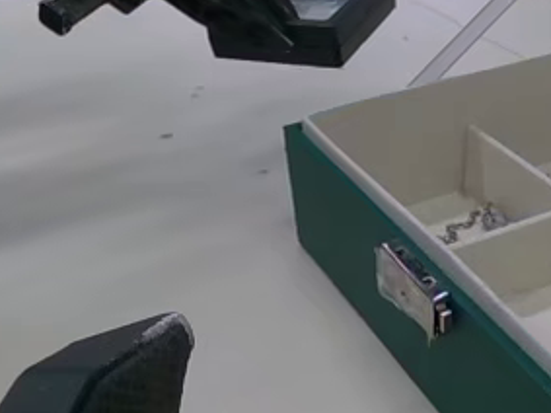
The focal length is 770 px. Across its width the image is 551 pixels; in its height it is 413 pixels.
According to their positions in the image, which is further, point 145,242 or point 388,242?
point 145,242

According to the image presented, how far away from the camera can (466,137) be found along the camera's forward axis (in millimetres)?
339

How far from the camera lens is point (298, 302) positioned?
0.30 meters

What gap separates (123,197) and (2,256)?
63mm

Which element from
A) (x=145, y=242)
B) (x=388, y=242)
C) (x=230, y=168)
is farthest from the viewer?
(x=230, y=168)

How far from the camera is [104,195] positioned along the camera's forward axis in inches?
15.64

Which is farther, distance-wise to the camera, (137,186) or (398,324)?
(137,186)

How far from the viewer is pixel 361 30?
358mm

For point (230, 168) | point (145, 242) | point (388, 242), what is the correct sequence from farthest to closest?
point (230, 168) > point (145, 242) > point (388, 242)

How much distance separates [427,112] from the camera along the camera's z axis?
0.33 m

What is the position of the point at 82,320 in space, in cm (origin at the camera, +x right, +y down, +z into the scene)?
(-7.5, 4.6, 31.2)

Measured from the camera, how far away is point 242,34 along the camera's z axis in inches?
13.58

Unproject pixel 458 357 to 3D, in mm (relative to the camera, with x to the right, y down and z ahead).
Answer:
(54, 45, 220)

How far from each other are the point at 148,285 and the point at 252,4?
12.4 cm

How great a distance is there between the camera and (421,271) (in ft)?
0.73

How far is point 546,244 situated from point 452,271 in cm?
7.5

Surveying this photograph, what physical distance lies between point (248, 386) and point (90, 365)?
0.643 feet

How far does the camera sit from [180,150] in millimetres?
433

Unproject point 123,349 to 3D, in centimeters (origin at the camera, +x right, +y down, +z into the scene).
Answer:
(-1.6, 1.5, 8.3)

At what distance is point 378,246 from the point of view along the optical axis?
0.779 feet

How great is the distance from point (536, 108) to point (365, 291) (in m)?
0.14
